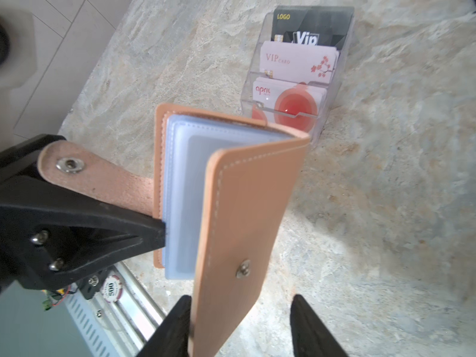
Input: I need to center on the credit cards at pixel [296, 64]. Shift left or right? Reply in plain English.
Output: Confirmed: right.
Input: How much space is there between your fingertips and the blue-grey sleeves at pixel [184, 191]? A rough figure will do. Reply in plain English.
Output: Close to 2 inches.
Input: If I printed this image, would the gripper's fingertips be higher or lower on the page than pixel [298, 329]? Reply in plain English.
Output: The gripper's fingertips are higher in the image.
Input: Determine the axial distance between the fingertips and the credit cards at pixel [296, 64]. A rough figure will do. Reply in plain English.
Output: About 8 inches, forward only.
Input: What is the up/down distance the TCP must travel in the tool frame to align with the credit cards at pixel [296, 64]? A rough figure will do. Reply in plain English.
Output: A correction of 4 inches up.
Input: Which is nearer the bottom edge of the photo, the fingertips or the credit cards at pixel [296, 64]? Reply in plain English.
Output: The fingertips are nearer the bottom of the photo than the credit cards at pixel [296, 64].
